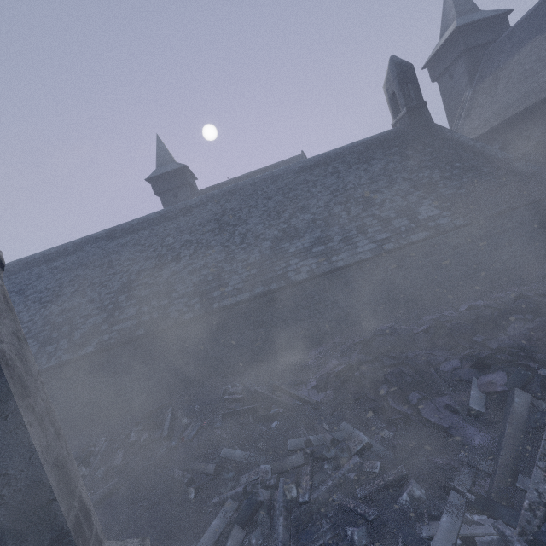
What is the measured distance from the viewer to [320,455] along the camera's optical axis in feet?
15.6

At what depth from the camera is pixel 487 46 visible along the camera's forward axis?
20.6 m

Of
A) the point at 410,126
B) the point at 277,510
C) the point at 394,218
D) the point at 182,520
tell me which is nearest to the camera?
the point at 277,510

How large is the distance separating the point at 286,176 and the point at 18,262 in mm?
17452

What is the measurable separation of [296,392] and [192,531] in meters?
3.80

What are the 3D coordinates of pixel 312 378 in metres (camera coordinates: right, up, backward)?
(1.21, -3.21, -8.32)

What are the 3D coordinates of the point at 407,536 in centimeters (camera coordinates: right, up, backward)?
(173, -339, -352)

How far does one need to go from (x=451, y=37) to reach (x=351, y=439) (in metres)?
28.9

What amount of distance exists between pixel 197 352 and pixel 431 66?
29.6 m

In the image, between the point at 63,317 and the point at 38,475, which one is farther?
the point at 63,317

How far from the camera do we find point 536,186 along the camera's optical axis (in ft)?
35.5

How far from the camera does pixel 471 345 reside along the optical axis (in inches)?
264

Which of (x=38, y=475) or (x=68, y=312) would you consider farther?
(x=68, y=312)

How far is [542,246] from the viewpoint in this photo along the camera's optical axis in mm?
11164

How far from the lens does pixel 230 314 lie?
1107cm

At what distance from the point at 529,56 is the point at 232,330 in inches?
899

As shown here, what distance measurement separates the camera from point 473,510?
360cm

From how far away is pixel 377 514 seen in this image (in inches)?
143

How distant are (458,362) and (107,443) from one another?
992cm

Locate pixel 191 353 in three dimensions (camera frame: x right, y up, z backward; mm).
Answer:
(-3325, -3290, -11141)

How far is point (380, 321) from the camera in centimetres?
1122

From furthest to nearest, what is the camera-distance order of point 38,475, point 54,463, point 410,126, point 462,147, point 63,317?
point 410,126 → point 462,147 → point 63,317 → point 54,463 → point 38,475

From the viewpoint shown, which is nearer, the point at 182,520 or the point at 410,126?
the point at 182,520
